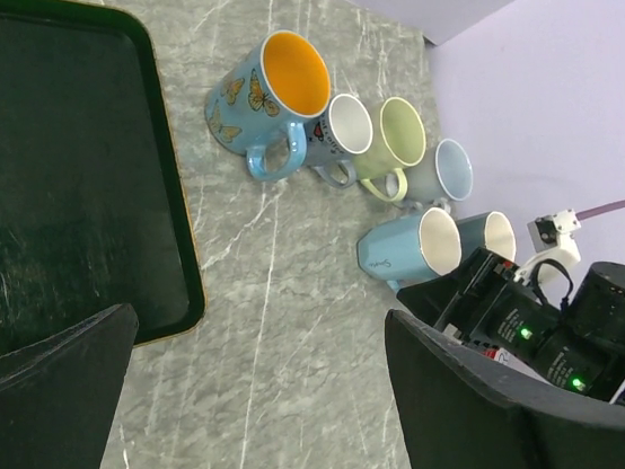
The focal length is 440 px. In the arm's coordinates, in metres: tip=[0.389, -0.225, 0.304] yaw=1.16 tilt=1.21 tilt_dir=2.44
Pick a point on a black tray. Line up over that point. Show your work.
Black tray: at (52, 171)
Where the gripper would land: (68, 344)
Error right in the image ≈ -0.031 m
Error up in the image ≈ 0.147 m
Image right, in the arm's axes = (cos(yaw), sin(yaw)) = (cos(1.16), sin(1.16)) = (0.399, 0.917)
Image up, in the arm's axes = (-sin(yaw), cos(yaw)) = (-0.917, 0.399)
Move = error right · image right + error up · image up = -0.031 · (0.399, 0.917) + 0.147 · (-0.917, 0.399) = (-0.147, 0.030) m
New position = tip + move = (0.389, -0.225) + (-0.147, 0.030) = (0.242, -0.195) m
Length of the move = √((-0.147)² + 0.030²) = 0.150 m
Lined up before the move (within 0.02 m)? 0.150 ≥ 0.02, so no
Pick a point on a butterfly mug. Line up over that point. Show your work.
Butterfly mug: at (255, 98)
Where the gripper would land: (68, 344)
Error right in the image ≈ 0.115 m
Error up in the image ≈ 0.226 m
Image right, in the arm's axes = (cos(yaw), sin(yaw)) = (cos(1.16), sin(1.16)) = (0.399, 0.917)
Image up, in the arm's axes = (-sin(yaw), cos(yaw)) = (-0.917, 0.399)
Move = error right · image right + error up · image up = 0.115 · (0.399, 0.917) + 0.226 · (-0.917, 0.399) = (-0.161, 0.196) m
New position = tip + move = (0.389, -0.225) + (-0.161, 0.196) = (0.228, -0.029) m
Length of the move = √((-0.161)² + 0.196²) = 0.254 m
Lined up before the move (within 0.02 m)? 0.254 ≥ 0.02, so no
